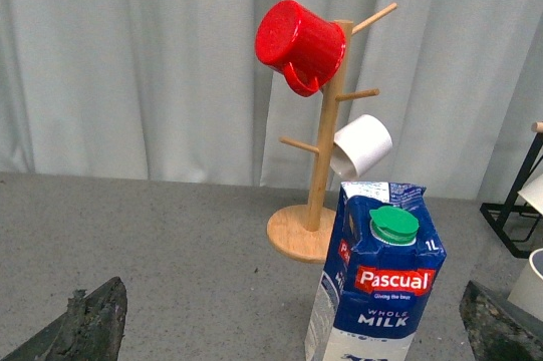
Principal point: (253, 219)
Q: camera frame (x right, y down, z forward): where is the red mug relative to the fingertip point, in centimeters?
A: [3.7, -18.8, 28.7]
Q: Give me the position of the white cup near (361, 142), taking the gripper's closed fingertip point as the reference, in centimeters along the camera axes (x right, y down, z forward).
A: [12.8, -11.6, 40.7]
